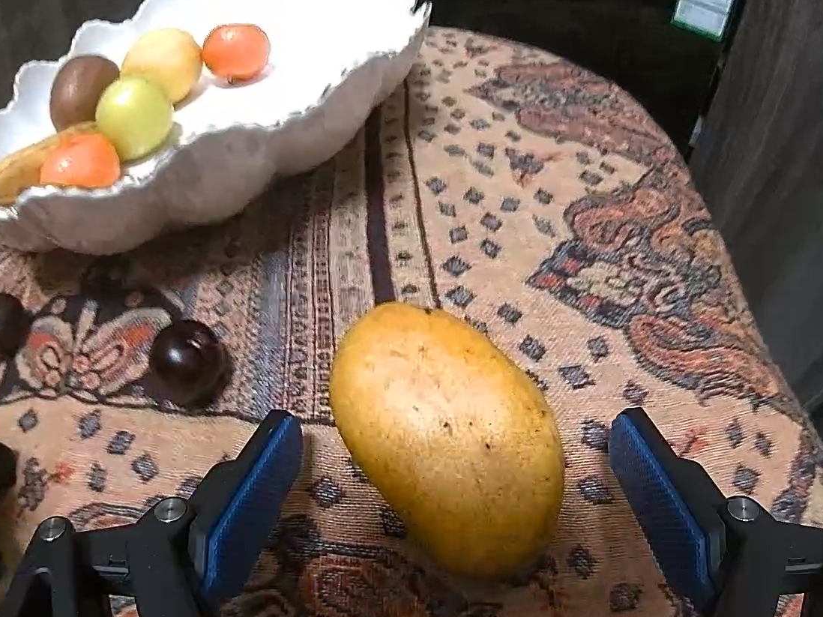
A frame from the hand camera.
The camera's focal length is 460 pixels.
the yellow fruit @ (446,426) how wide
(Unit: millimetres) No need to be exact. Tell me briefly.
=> Something like 46 mm.
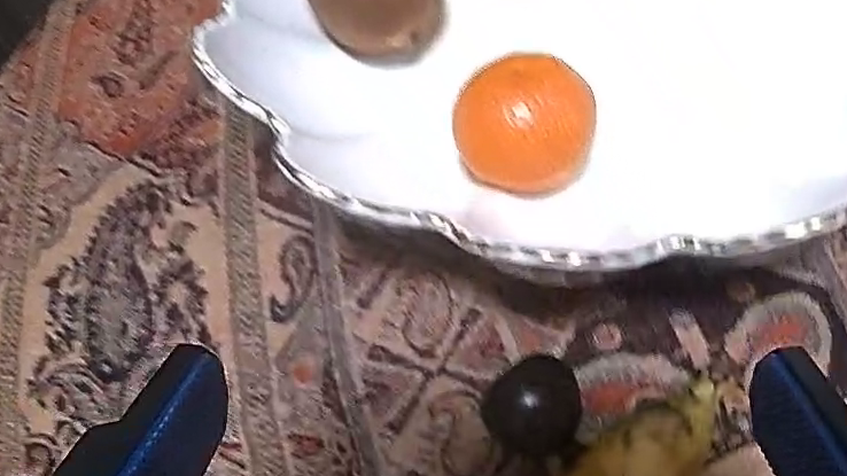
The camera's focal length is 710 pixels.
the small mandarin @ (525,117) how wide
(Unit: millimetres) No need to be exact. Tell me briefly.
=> Something like 44 mm.
